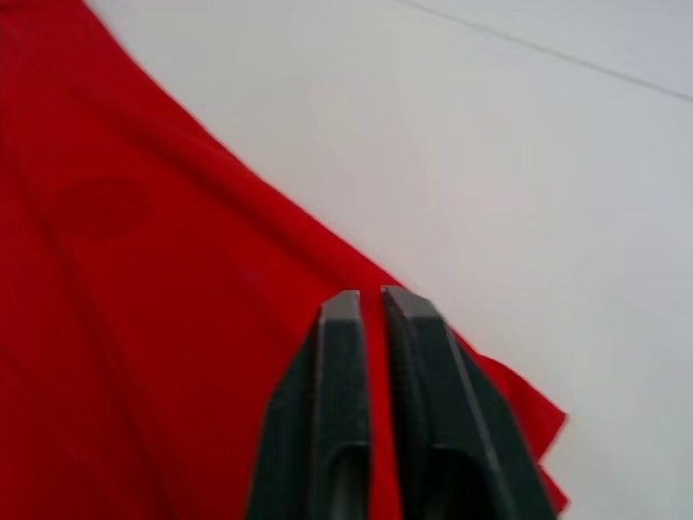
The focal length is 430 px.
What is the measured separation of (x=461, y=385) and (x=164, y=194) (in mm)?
164

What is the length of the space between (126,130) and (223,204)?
2.88 inches

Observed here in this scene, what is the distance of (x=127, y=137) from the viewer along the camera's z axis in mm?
207

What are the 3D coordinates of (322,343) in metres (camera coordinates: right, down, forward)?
(-0.004, 0.014, 0.069)

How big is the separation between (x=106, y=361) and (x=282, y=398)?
101mm

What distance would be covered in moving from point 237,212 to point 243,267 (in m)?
0.03

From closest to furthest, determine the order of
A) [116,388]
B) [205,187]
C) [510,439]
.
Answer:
1. [510,439]
2. [116,388]
3. [205,187]

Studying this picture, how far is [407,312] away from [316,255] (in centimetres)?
9.1

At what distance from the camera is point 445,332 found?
7.3 centimetres

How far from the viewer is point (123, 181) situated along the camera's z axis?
0.19 metres

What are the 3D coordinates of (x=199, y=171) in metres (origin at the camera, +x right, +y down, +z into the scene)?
(-0.067, -0.037, 0.192)

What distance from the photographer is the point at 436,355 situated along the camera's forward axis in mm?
68

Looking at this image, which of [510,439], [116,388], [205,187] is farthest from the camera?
[205,187]

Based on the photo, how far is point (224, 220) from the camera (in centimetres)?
18.0

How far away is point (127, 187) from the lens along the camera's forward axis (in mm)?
187

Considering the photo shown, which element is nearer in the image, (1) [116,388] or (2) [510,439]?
(2) [510,439]

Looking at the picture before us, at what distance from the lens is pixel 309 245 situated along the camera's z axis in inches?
6.57

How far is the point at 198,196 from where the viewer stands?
0.19 m

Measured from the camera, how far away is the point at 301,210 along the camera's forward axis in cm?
17.7

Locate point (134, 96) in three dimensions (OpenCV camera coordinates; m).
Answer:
(-0.114, -0.084, 0.226)

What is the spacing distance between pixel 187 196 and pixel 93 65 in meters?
0.13
